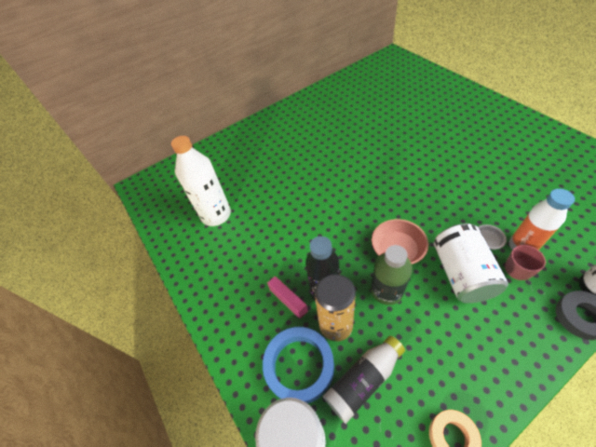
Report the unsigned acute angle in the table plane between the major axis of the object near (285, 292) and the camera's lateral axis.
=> Approximately 46°
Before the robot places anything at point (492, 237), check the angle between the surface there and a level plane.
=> Approximately 1°
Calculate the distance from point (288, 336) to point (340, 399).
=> Approximately 118 millimeters
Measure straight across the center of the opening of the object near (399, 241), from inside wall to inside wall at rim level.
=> Approximately 90 millimeters
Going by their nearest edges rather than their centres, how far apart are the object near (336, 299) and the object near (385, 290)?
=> Approximately 54 millimeters
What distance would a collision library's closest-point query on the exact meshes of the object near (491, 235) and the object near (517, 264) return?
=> Approximately 21 millimeters
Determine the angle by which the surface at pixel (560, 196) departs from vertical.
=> Approximately 89°
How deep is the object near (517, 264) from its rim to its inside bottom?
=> Approximately 35 millimeters
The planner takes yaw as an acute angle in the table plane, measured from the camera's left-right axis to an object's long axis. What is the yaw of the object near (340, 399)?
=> Approximately 41°
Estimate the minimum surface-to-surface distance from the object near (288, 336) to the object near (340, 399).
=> Approximately 5 millimeters
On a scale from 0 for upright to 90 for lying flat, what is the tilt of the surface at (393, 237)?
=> Approximately 89°
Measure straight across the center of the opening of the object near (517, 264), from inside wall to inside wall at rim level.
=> Approximately 45 millimeters
